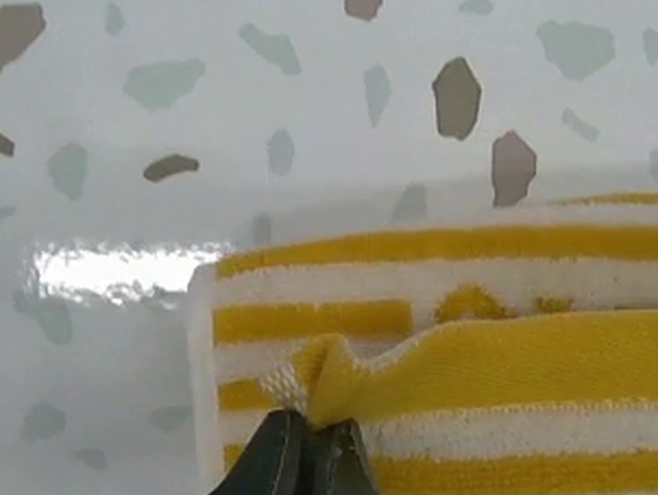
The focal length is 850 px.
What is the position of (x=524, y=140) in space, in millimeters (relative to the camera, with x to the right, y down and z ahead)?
(50, -27, 218)

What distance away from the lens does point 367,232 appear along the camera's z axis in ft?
0.716

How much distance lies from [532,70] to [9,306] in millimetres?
148

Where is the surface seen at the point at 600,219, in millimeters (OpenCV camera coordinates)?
(62, -6, 193)

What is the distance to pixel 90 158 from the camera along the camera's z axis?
222 mm

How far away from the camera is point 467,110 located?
21.9 centimetres

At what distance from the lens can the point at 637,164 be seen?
21.6 centimetres

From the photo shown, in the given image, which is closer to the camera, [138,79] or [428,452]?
[428,452]

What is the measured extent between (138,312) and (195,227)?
26 mm

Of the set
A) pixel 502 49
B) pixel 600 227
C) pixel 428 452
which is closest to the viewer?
pixel 428 452

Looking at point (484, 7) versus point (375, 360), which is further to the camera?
point (484, 7)

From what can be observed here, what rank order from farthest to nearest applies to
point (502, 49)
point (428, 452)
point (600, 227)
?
1. point (502, 49)
2. point (600, 227)
3. point (428, 452)

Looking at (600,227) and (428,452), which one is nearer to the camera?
(428,452)

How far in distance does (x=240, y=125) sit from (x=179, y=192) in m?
0.023

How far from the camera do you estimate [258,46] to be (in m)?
0.222

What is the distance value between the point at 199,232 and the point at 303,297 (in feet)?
0.130

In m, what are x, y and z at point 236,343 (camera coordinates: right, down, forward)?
(-0.021, 0.022, 0.197)

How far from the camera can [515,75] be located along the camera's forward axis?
21.8 centimetres

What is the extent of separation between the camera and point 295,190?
22.0 centimetres

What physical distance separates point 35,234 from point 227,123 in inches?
2.25

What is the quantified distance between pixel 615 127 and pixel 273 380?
0.108m

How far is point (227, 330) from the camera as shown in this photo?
0.198 metres

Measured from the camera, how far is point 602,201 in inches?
7.76
